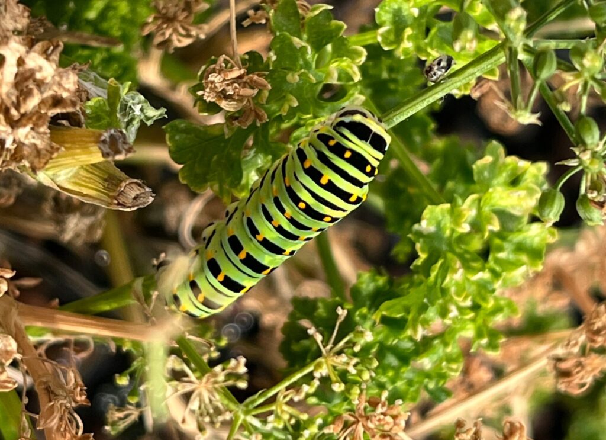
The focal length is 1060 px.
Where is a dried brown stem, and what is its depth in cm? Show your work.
Pixel: (93, 324)
Opposite edges: (16, 312), (177, 330)
Span in the image = √((177 - 16)² + (330 - 312)²) = 162 px
Real span ≈ 2.3 cm
Distance = focal length × real span / span in the image = 1060 × 2.3 / 162 = 15.0 cm
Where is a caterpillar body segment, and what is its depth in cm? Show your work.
Pixel: (279, 214)
Opposite edges: (175, 307), (380, 123)
Span in the image = √((380 - 175)² + (307 - 123)²) = 275 px
Real span ≈ 4.0 cm
Distance = focal length × real span / span in the image = 1060 × 4.0 / 275 = 15.4 cm
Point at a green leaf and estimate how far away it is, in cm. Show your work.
Pixel: (207, 155)
Opposite edges: (163, 128), (242, 176)
Span in the image = √((242 - 163)² + (176 - 128)²) = 92 px
Real span ≈ 1.4 cm
Distance = focal length × real span / span in the image = 1060 × 1.4 / 92 = 16.1 cm
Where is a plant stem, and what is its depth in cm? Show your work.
Pixel: (409, 163)
Opposite edges: (366, 93), (437, 204)
Span in the image = √((437 - 366)² + (204 - 93)²) = 132 px
Real span ≈ 2.1 cm
Distance = focal length × real span / span in the image = 1060 × 2.1 / 132 = 16.9 cm
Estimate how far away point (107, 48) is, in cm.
18.3
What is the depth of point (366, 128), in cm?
14.7
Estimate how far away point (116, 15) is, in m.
0.183
